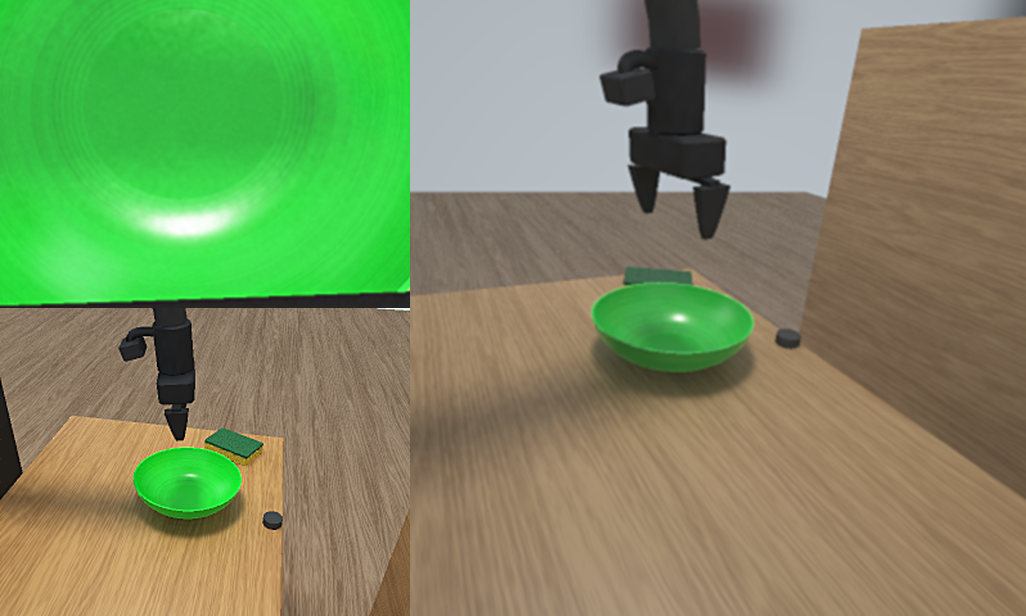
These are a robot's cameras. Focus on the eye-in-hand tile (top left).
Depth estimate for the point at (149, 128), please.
That's 29.1 centimetres.

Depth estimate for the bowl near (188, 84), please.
That's 28.6 centimetres.

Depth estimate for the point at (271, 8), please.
That's 27.8 centimetres.

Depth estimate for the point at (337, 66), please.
That's 28.2 centimetres.

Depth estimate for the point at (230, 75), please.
That's 28.7 centimetres.

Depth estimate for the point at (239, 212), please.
That's 30.5 centimetres.

